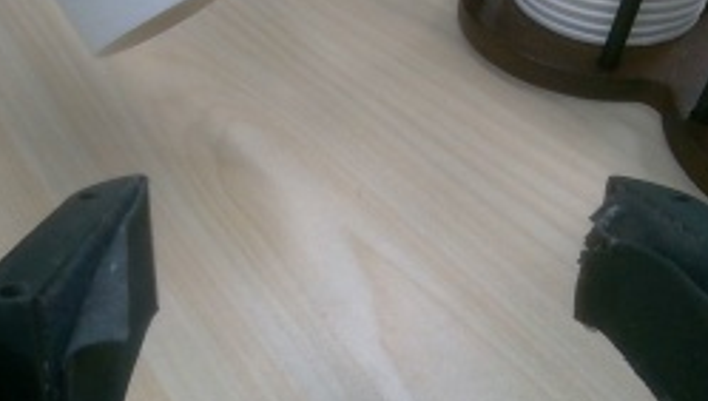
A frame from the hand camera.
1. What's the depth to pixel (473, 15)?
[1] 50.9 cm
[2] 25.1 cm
2
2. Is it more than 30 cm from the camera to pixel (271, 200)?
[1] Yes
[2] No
2
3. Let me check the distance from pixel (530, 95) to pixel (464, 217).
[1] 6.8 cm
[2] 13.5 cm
1
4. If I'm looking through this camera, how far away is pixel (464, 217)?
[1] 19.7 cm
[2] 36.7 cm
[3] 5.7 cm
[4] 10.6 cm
1
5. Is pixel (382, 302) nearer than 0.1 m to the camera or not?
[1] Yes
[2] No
2
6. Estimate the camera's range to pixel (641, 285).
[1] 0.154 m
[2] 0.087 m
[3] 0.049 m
2
